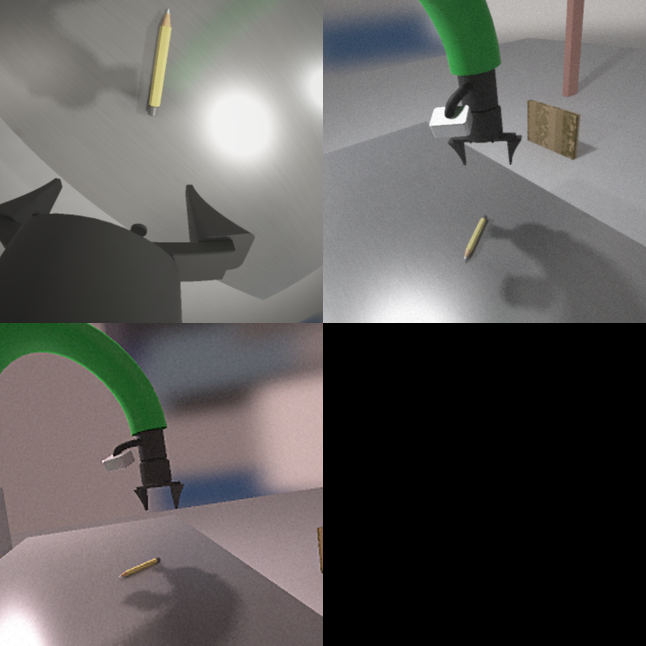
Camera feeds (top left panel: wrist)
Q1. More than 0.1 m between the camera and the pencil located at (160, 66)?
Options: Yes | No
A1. Yes

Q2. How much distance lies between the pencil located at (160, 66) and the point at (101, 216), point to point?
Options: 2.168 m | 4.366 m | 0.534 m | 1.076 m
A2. 1.076 m

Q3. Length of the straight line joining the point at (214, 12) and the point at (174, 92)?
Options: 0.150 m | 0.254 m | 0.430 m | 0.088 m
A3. 0.088 m

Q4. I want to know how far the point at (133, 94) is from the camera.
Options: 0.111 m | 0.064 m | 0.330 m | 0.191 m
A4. 0.191 m

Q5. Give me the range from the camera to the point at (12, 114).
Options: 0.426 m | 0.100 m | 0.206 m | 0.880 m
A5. 0.206 m

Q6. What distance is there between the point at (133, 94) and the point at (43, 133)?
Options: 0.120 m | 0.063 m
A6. 0.120 m

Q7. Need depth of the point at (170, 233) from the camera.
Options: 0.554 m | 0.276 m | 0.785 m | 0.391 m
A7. 0.276 m

